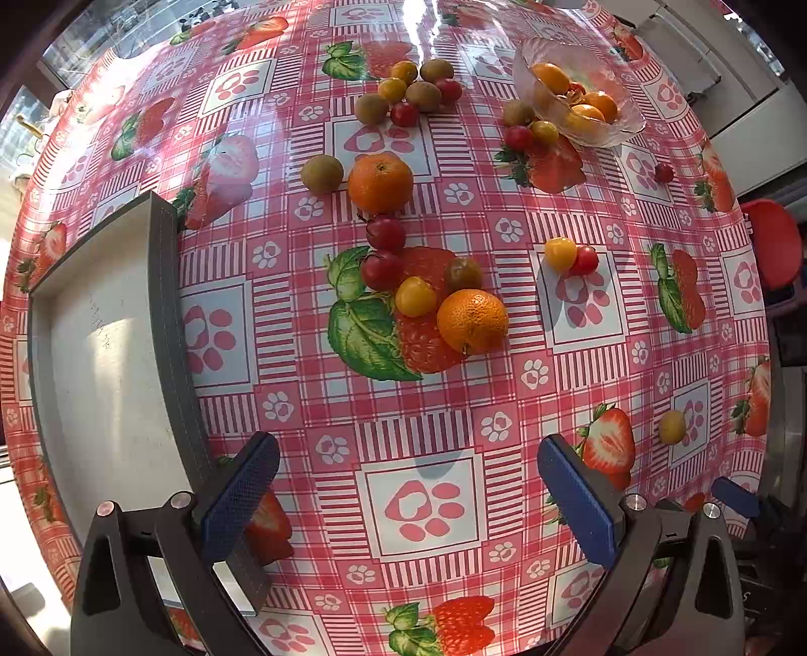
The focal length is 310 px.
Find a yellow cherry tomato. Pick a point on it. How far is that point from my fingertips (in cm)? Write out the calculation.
Where the fingertips would meet: pixel (405, 425), depth ≈ 13.1 cm
Yellow cherry tomato: pixel (416, 296), depth ≈ 16.5 cm
Forward = object depth − fingertip depth = 16.5 − 13.1 = 3.4 cm
Right of the fingertips ≈ 0.5 cm
Down from the fingertips ≈ -6.0 cm
Straight-line distance = √(forward² + right² + down²) = √(3.4² + 0.5² + (-6.0)²) = 6.9 cm
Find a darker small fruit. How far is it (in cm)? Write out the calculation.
Location: (463, 273)
Opposite edges: (444, 276), (481, 270)
Apparent span = √((481 − 444)² + (276 − 270)²) = 37 px
Physical span ≈ 2.1 cm
Depth = focal length × physical span ÷ apparent span = 310 × 2.1 ÷ 37 = 17.6 cm
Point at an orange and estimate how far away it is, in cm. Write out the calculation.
Location: (472, 321)
Opposite edges: (437, 327), (507, 315)
Apparent span = √((507 − 437)² + (327 − 315)²) = 71 px
Physical span ≈ 3.7 cm
Depth = focal length × physical span ÷ apparent span = 310 × 3.7 ÷ 71 = 16.2 cm
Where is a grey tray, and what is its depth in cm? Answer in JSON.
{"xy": [161, 282], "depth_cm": 14.6}
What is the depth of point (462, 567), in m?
0.172
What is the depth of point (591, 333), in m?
0.188
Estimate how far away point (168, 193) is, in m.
0.175
